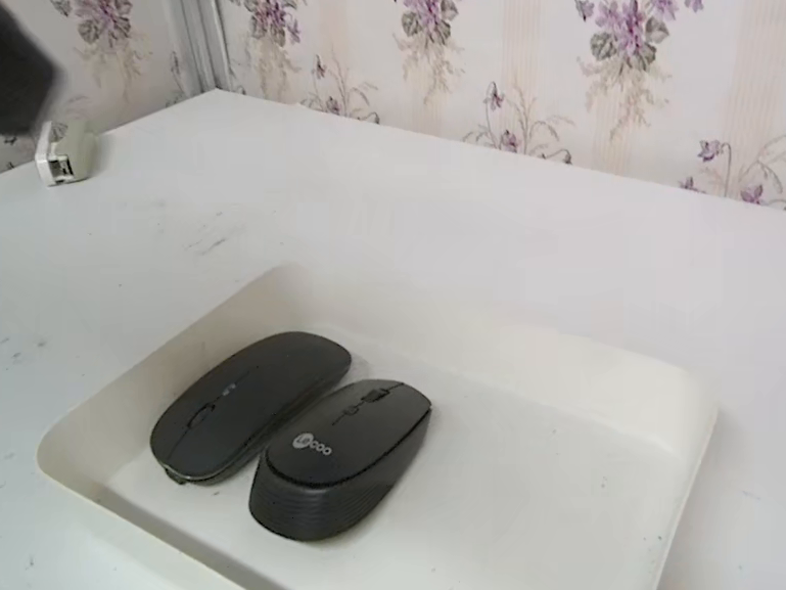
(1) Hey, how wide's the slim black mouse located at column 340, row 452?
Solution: ~0.055 m
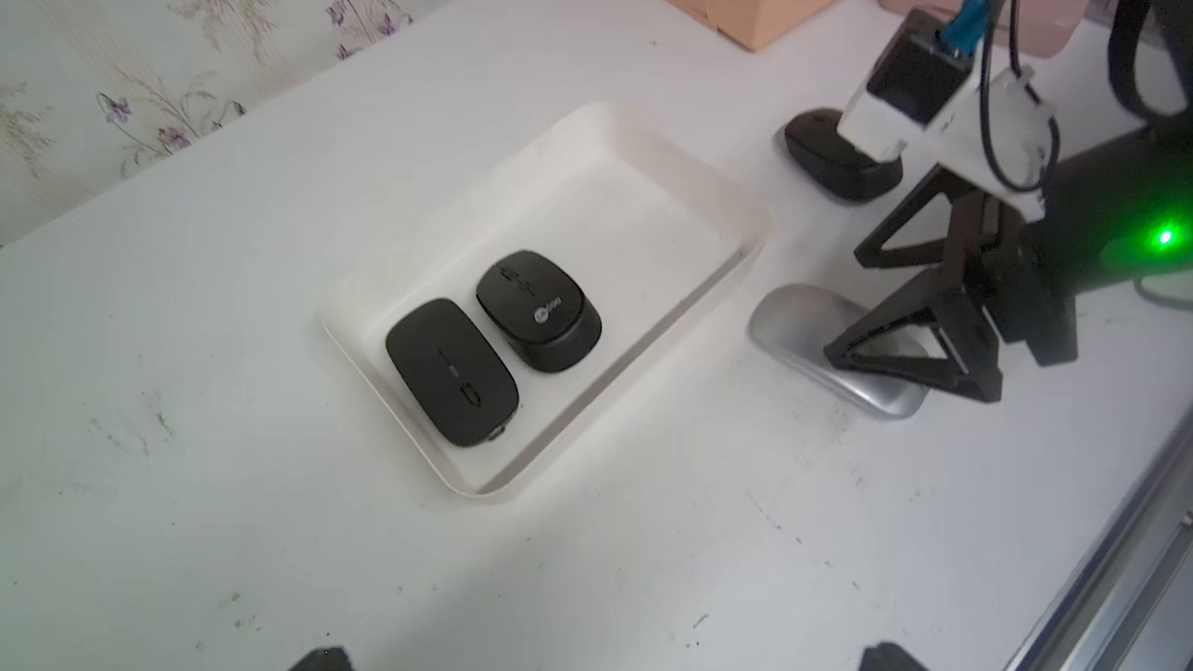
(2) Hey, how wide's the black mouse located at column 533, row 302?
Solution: ~0.057 m
